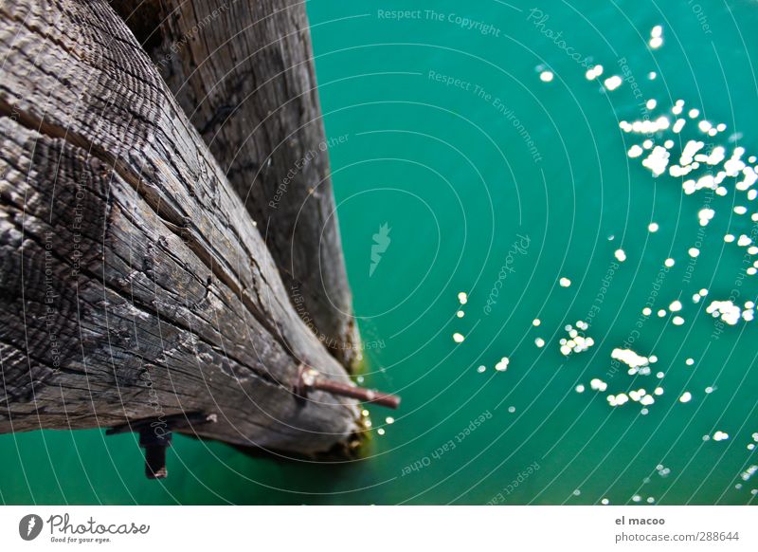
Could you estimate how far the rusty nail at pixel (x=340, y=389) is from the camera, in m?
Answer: The rusty nail at pixel (x=340, y=389) lies at roughly 0.940 m from the camera.
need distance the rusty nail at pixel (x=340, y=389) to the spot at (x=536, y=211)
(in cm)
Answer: The direct distance between the rusty nail at pixel (x=340, y=389) and the spot at (x=536, y=211) works out to 50.0 cm.
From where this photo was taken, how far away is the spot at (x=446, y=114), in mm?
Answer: In camera coordinates, the spot at (x=446, y=114) has a depth of 1286 mm.
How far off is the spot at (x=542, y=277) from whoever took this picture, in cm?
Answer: The camera is separated from the spot at (x=542, y=277) by 121.2 cm.
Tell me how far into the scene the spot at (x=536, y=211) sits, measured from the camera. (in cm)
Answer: From the viewpoint of this photo, the spot at (x=536, y=211) is 122.3 cm away.
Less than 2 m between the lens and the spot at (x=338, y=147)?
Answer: yes
